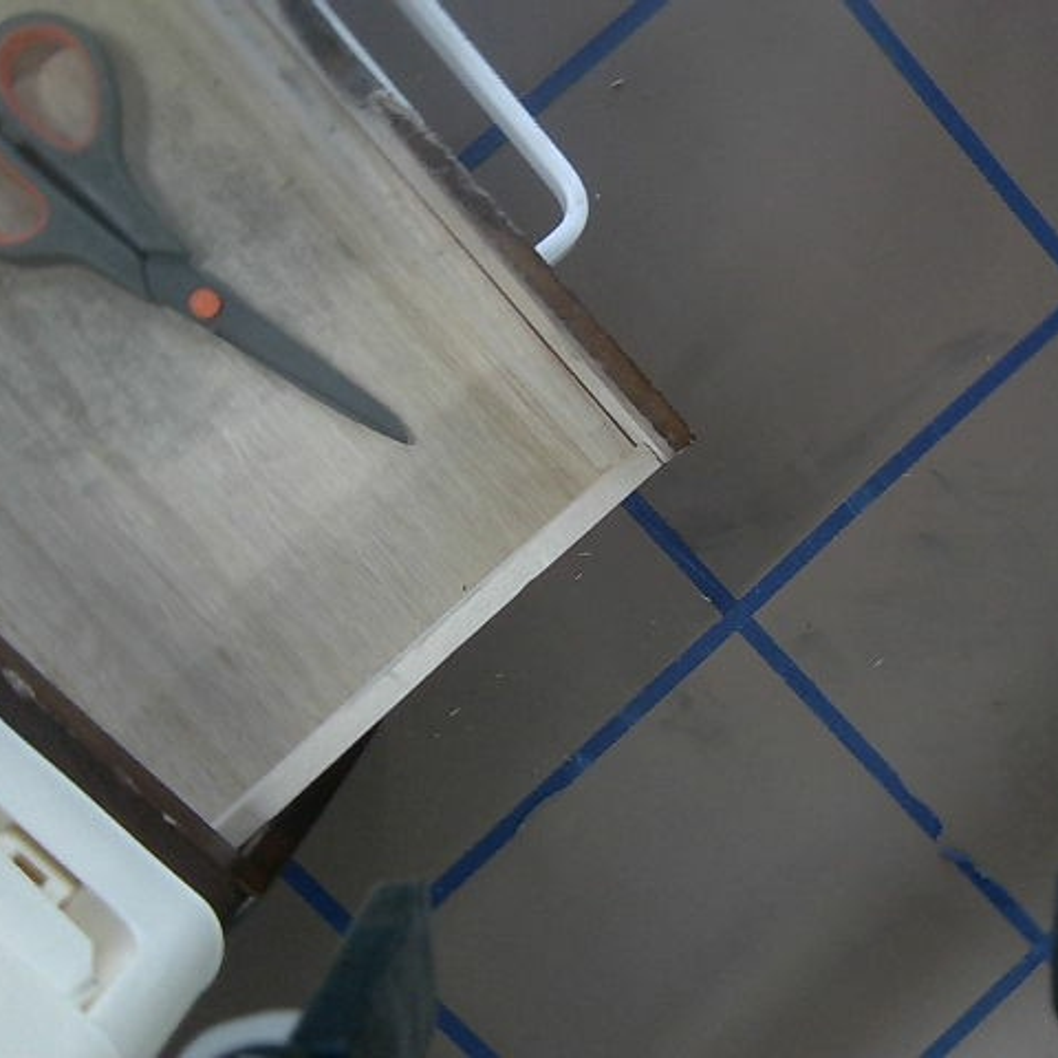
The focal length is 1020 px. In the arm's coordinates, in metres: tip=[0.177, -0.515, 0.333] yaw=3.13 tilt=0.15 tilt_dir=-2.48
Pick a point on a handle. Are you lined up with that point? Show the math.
Handle: at (49, 76)
Spot straight below the gripper: (607, 647)
Offset right in the picture ≈ -0.193 m
Offset up in the picture ≈ 0.215 m
Picture right, in the arm's axes = (cos(yaw), sin(yaw)) = (cos(3.13), sin(3.13)) = (-1.000, 0.012)
Picture up, in the arm's axes = (-sin(yaw), cos(yaw)) = (-0.012, -1.000)
Move = offset right × picture right + offset up × picture up = -0.193 × (-1.000, 0.012) + 0.215 × (-0.012, -1.000) = (0.190, -0.217) m
Target = tip + move = (0.177, -0.515) + (0.190, -0.217) = (0.367, -0.732) m
Length of the move = √(0.190² + (-0.217)²) = 0.288 m
Lined up (within 0.02 m)? 0.288 ≥ 0.02, so no
